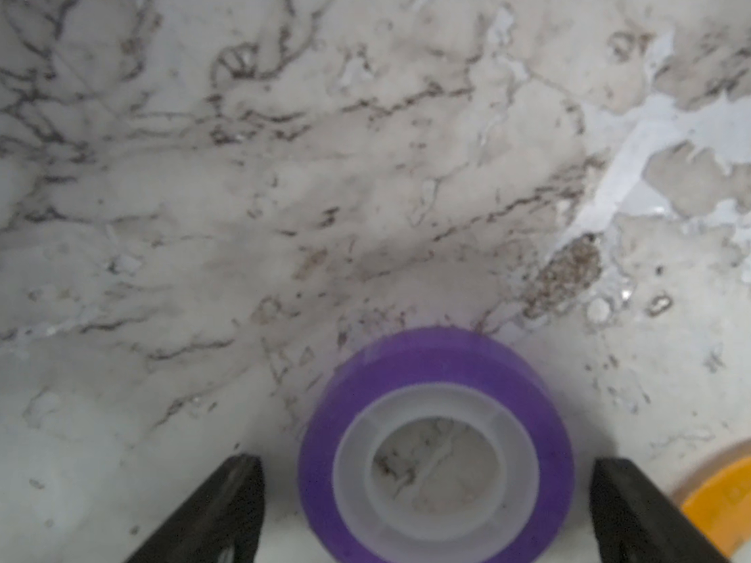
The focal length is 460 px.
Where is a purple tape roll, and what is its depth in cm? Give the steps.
Pixel: (429, 372)
Endpoints: (311, 525), (552, 406)
Size in the image = sqrt((552 - 311)**2 + (525 - 406)**2) = 269 px
Real size ~ 5.3 cm
Depth = focal length * real size / size in the image = 460 * 5.3 / 269 = 9.1 cm
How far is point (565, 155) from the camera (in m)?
0.083
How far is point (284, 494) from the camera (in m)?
0.098
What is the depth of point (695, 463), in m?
0.096
